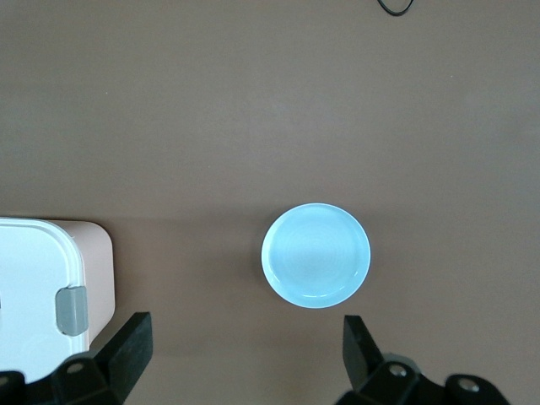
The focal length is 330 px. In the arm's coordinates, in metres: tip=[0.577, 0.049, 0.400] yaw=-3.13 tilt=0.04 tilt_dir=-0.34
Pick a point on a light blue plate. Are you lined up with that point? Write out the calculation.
Light blue plate: pixel (315, 246)
Going straight down, the gripper lands at: (273, 214)
Offset right in the image ≈ 0.073 m
Offset up in the image ≈ -0.056 m
Image right, in the arm's axes = (cos(yaw), sin(yaw)) = (cos(-3.13), sin(-3.13)) = (-1.000, -0.012)
Image up, in the arm's axes = (-sin(yaw), cos(yaw)) = (0.012, -1.000)
Move = offset right × image right + offset up × image up = 0.073 × (-1.000, -0.012) + (-0.056) × (0.012, -1.000) = (-0.074, 0.055) m
New position = tip + move = (0.577, 0.049) + (-0.074, 0.055) = (0.503, 0.104) m
Length of the move = √((-0.074)² + 0.055²) = 0.092 m
Lined up (within 0.02 m)? 0.092 ≥ 0.02, so no
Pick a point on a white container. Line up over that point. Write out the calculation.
White container: pixel (56, 278)
Going straight down, the gripper lands at: (273, 214)
Offset right in the image ≈ -0.281 m
Offset up in the image ≈ -0.062 m
Image right, in the arm's axes = (cos(yaw), sin(yaw)) = (cos(-3.13), sin(-3.13)) = (-1.000, -0.012)
Image up, in the arm's axes = (-sin(yaw), cos(yaw)) = (0.012, -1.000)
Move = offset right × image right + offset up × image up = -0.281 × (-1.000, -0.012) + (-0.062) × (0.012, -1.000) = (0.280, 0.065) m
New position = tip + move = (0.577, 0.049) + (0.280, 0.065) = (0.857, 0.114) m
Length of the move = √(0.280² + 0.065²) = 0.287 m
Lined up before the move (within 0.02 m)? 0.287 ≥ 0.02, so no
